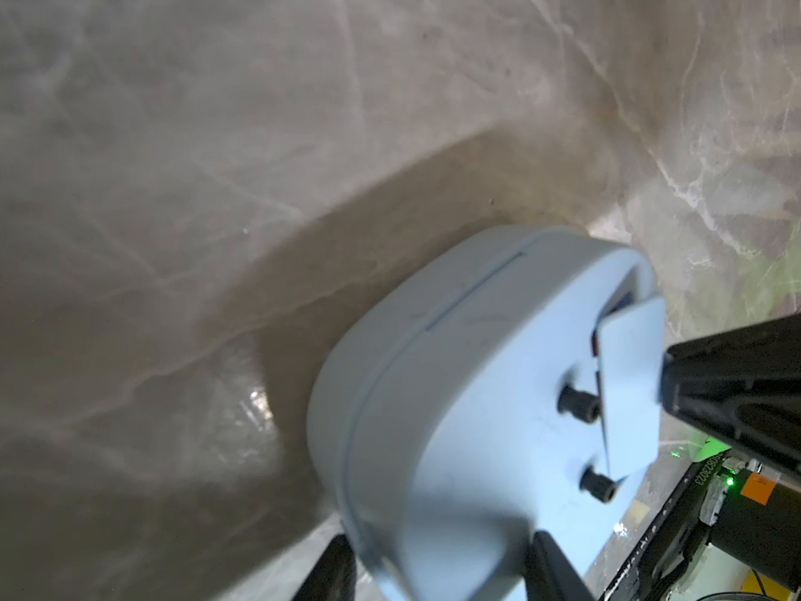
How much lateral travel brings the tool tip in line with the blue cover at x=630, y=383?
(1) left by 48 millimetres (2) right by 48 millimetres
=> 2
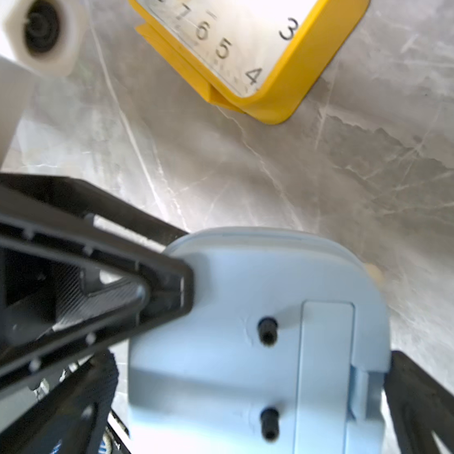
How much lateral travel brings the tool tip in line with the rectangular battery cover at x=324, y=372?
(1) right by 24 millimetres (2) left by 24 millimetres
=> 1
